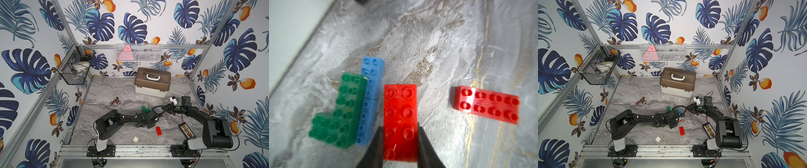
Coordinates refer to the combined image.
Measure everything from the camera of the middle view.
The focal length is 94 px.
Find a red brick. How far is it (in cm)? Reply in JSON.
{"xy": [400, 110], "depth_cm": 8.4}
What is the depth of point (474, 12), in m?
0.151
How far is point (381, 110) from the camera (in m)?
0.158
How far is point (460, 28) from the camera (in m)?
0.152
